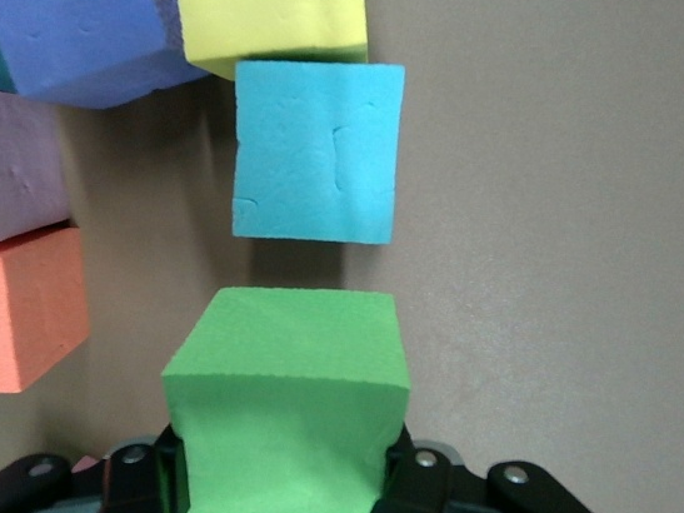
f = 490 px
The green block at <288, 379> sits 121 millimeters from the camera.
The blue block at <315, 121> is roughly 55 millimeters across.
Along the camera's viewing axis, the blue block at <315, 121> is 167 millimeters out.
